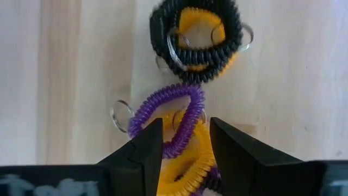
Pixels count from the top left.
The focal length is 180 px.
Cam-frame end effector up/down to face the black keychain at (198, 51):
up
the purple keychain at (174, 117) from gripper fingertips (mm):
14
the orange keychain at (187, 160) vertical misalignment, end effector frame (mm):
22 down
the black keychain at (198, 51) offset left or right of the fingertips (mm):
3 right
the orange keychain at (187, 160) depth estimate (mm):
113
